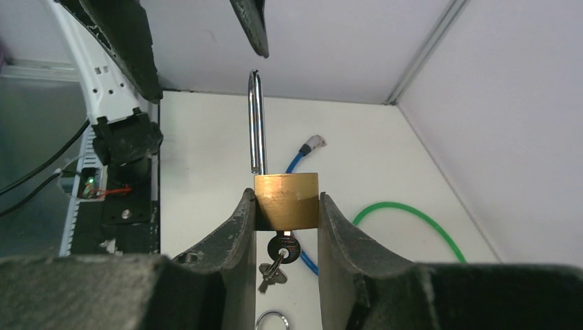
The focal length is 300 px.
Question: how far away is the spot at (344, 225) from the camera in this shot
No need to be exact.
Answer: 0.10 m

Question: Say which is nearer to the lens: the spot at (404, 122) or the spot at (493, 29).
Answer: The spot at (493, 29)

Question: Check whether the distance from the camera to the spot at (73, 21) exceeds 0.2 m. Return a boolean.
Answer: True

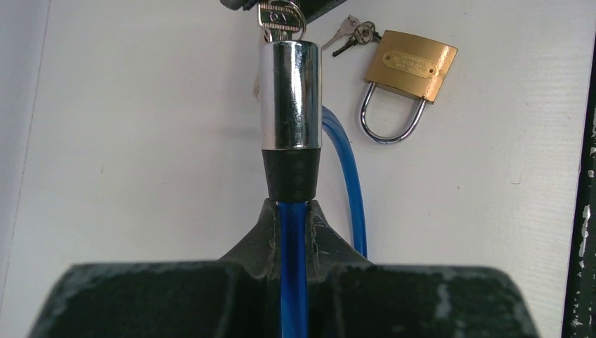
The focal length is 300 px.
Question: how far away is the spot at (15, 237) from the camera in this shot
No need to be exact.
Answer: 0.48 m

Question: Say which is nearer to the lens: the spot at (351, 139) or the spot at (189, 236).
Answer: The spot at (351, 139)

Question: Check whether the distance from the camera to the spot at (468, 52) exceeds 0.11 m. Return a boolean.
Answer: True

